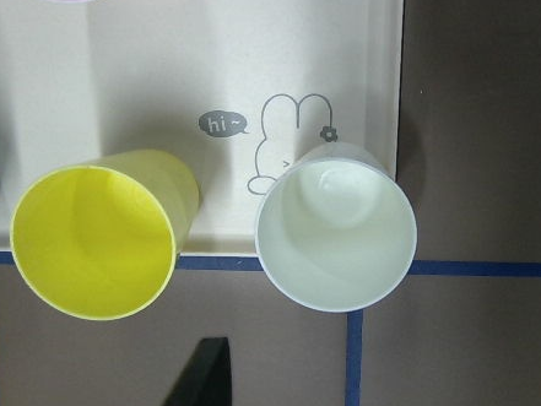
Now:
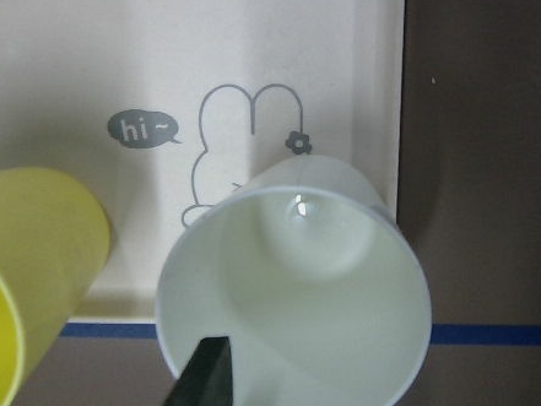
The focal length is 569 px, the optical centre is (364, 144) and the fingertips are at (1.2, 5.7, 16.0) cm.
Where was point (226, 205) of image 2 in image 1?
[287, 174]
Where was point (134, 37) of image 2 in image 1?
[218, 61]
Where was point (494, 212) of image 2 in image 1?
[464, 185]
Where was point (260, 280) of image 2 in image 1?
[302, 227]
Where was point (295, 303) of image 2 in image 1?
[326, 241]
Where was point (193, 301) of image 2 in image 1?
[270, 232]
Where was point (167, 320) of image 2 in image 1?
[260, 239]
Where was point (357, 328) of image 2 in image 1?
[368, 253]
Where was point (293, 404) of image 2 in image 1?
[328, 292]
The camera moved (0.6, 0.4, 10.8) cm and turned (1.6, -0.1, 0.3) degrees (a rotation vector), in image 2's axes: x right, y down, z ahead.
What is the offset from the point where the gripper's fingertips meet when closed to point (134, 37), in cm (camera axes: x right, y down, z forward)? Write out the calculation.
Match in image 1: (218, 61)
Lens distortion: small
Corrected for the turn = (218, 61) rotated by (-1.6, 0.1, -0.3) degrees = (219, 78)
Shift in x = 219 − 134 = 85 px
Pixels from centre = 219 − 364 = -145 px
Depth = (focal length × move right − pixels from centre × move ahead) ÷ shift = (569 × 0.6 − (-145) × 10.8) ÷ 85 = (341.4 − (-1566)) ÷ 85 = 1907.4 ÷ 85 = 22.4 cm
Right of the camera = (x − centre x) × depth ÷ focal length = (134 − 364) × 22.4 ÷ 569 = -9.1 cm
Down from the camera = (y − centre y) × depth ÷ focal length = (37 − 144) × 22.4 ÷ 569 = -4.2 cm
From the fingertips = (right, down, depth) − fingertips = (-9.1, -4.2, 22.4) − (1.2, 5.7, 16.0) = (-10.3, -9.9, 6.4) cm
If I closed now, would that point be between the fingertips? no
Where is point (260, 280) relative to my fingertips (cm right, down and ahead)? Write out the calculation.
Match in image 1: (302, 227)
Lens distortion: small
Corrected for the turn = (302, 227) rotated by (-1.6, 0.1, -0.3) degrees = (303, 244)
Shift in x = 303 − 260 = 43 px
Pixels from centre = 303 − 364 = -61 px
Depth = (focal length × move right − pixels from centre × move ahead) ÷ shift = (569 × 0.6 − (-61) × 10.8) ÷ 43 = (341.4 − (-658.8)) ÷ 43 = 1000.2 ÷ 43 = 23.3 cm
Right of the camera = (x − centre x) × depth ÷ focal length = (260 − 364) × 23.3 ÷ 569 = -4.3 cm
Down from the camera = (y − centre y) × depth ÷ focal length = (280 − 144) × 23.3 ÷ 569 = 5.6 cm
From the fingertips = (right, down, depth) − fingertips = (-4.3, 5.6, 23.3) − (1.2, 5.7, 16.0) = (-5.5, -0.1, 7.3) cm
If I closed now, would that point be between the fingertips? no
